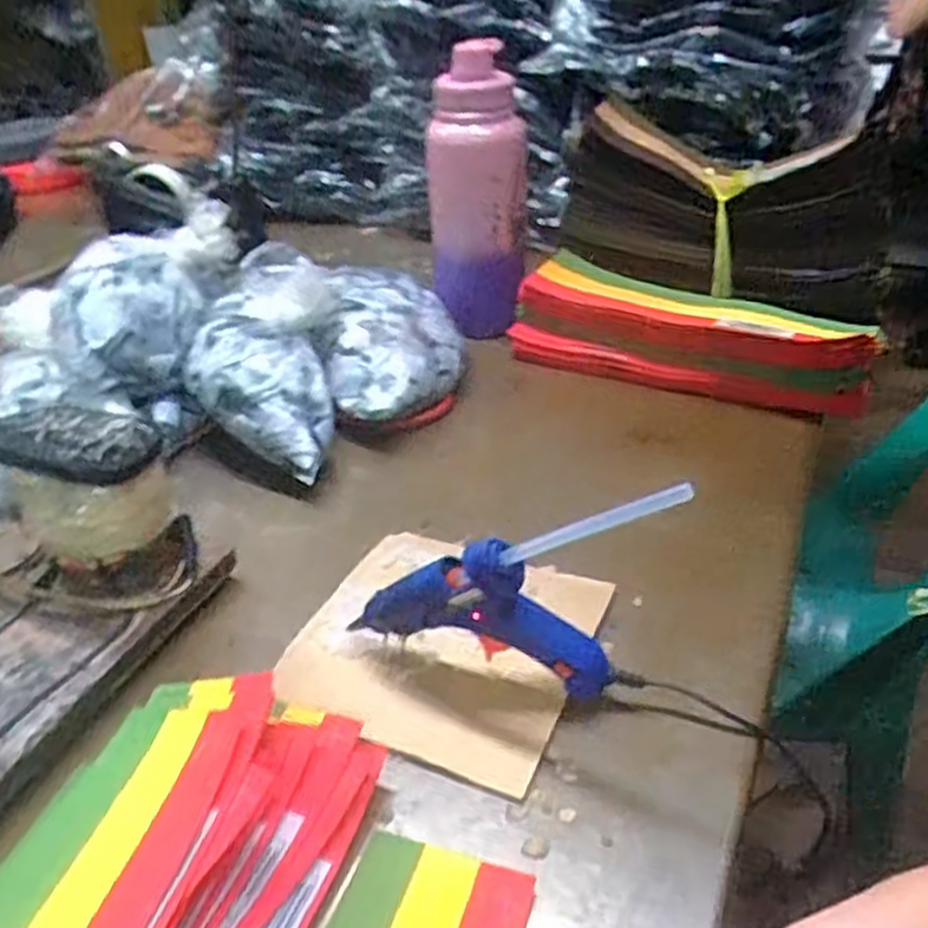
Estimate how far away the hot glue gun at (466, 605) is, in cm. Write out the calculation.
Edge pixels: (370, 597), (614, 674)
Actual size: about 13.4 cm
Size in the image = sqrt((614 - 370)^2 + (674 - 597)^2) = 256 px
Focal length: about 820 px
Depth = focal length * actual size / size in the image = 820 * 13.4 / 256 = 42.9 cm
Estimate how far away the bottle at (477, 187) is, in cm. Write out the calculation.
Edge pixels: (477, 38), (477, 339)
Actual size: about 28.1 cm
Size in the image = 339 - 38 = 301 px
Depth = focal length * actual size / size in the image = 820 * 28.1 / 301 = 76.6 cm
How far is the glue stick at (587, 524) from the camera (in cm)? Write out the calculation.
Edge pixels: (500, 559), (693, 489)
Actual size: about 9.3 cm
Size in the image = sqrt((693 - 500)^2 + (559 - 489)^2) = 205 px
Depth = focal length * actual size / size in the image = 820 * 9.3 / 205 = 37.2 cm
